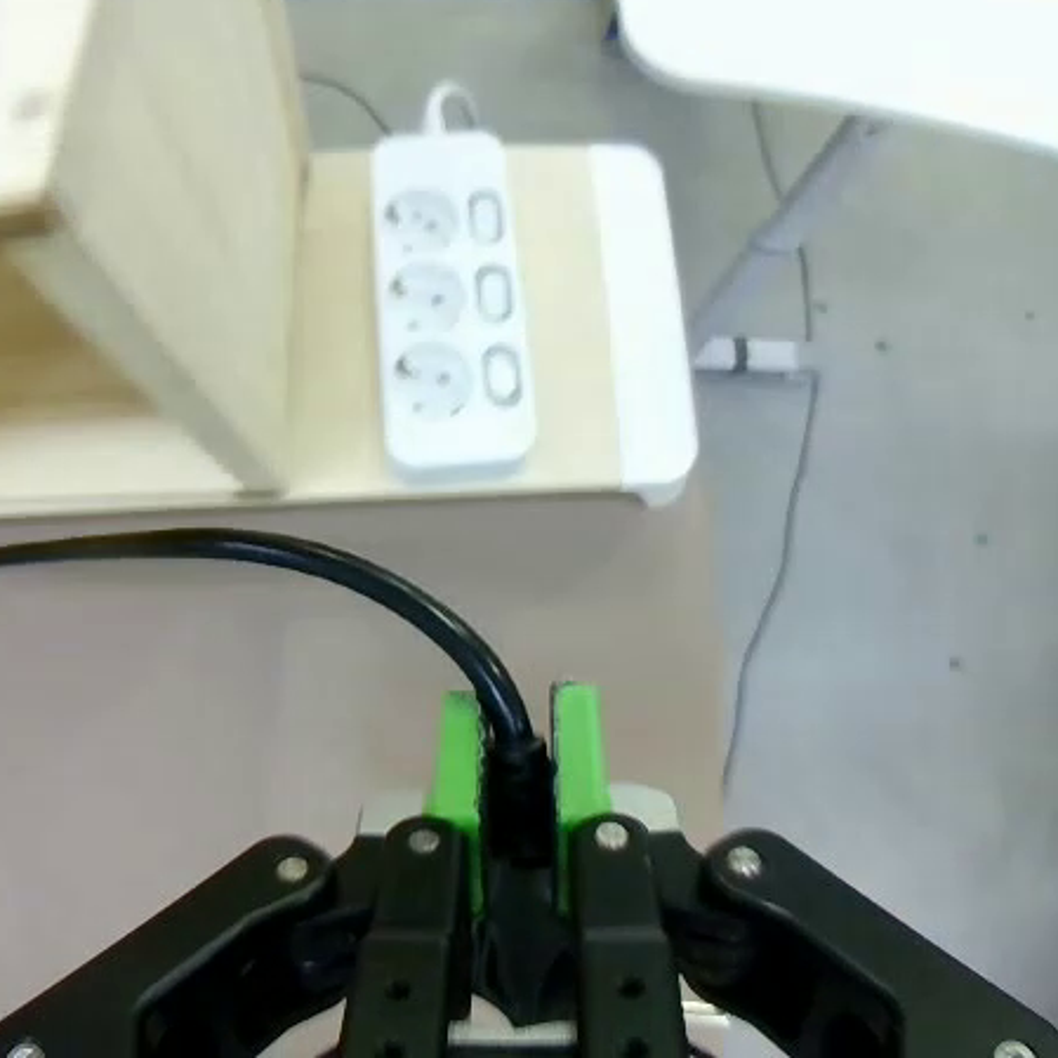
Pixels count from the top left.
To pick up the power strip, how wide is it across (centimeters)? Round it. 7
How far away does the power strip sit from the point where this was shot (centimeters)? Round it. 40
